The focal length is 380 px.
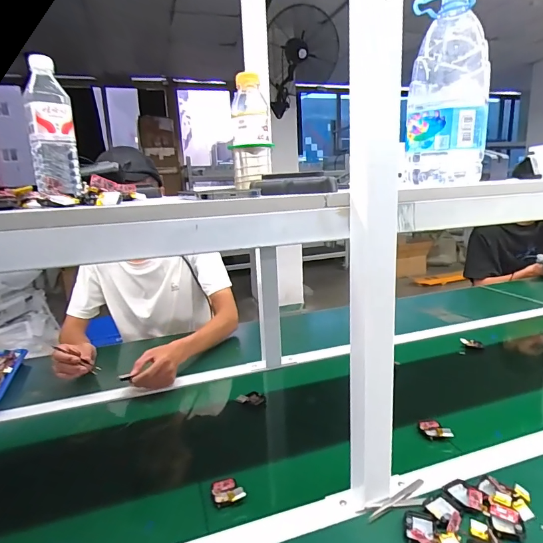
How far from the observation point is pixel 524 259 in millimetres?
1592

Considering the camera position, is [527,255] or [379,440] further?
[527,255]

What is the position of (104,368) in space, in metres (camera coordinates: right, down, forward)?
(-0.503, 0.294, 1.142)

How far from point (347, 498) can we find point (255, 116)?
0.59 metres

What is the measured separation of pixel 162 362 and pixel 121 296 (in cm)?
38.7

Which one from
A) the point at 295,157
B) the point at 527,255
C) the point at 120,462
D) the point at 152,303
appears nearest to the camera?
the point at 120,462

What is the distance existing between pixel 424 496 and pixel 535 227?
1.52 meters

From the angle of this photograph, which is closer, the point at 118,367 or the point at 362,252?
the point at 362,252

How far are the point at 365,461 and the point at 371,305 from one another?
0.688 feet

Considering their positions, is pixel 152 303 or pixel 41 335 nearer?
pixel 152 303

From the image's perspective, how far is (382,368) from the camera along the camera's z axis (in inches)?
18.18

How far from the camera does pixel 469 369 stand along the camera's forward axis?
1231 millimetres

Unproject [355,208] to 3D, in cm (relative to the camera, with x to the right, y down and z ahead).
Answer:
(9.7, -7.3, 43.8)

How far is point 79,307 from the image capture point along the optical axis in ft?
3.59

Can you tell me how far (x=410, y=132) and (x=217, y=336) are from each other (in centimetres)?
71.0

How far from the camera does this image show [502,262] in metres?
1.63

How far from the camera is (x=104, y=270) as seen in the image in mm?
1093

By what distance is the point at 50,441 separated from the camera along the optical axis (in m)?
0.82

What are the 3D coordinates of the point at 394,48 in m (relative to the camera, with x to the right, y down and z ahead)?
(0.127, -0.231, 0.391)

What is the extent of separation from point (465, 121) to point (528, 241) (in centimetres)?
140.2

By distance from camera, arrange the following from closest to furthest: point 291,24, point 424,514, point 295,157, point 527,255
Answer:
point 424,514, point 527,255, point 291,24, point 295,157

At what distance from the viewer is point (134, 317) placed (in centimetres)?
117.0

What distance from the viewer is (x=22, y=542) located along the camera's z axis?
484mm
